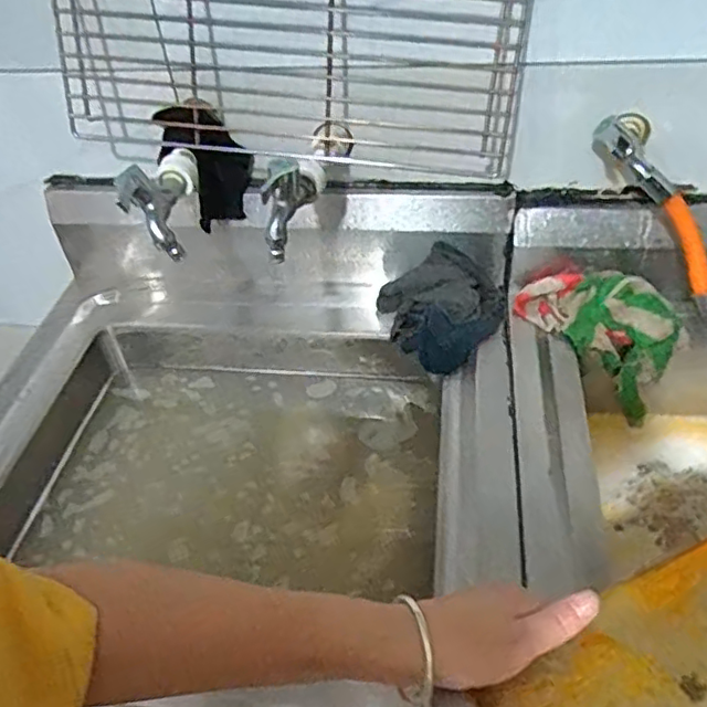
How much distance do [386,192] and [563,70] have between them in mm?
247

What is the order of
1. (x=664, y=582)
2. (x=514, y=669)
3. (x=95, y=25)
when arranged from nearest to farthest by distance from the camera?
(x=514, y=669) < (x=664, y=582) < (x=95, y=25)

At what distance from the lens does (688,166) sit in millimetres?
778

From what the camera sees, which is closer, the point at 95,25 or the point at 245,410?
the point at 95,25

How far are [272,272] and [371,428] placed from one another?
0.258 m

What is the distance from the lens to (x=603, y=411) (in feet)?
2.771

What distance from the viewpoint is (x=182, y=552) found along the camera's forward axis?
72.1 cm

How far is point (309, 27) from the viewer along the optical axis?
0.693m

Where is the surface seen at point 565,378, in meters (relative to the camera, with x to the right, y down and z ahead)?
(0.237, 0.028, 0.735)

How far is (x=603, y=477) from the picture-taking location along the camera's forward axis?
797 millimetres

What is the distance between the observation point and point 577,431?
688mm

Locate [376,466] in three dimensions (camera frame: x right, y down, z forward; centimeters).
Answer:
(2.7, 13.5, 78.1)

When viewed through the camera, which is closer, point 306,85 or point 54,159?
point 306,85

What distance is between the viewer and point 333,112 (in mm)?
724

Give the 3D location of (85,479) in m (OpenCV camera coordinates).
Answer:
(-0.329, 0.155, 0.805)

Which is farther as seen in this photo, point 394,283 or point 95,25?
point 394,283

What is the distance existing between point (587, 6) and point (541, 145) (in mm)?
152

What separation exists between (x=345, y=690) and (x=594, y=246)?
585 millimetres

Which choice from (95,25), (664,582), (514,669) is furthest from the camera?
(95,25)

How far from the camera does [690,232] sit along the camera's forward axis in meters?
0.723

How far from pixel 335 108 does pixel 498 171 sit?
0.714 feet

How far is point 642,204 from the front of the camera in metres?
0.805

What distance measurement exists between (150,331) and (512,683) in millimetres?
683
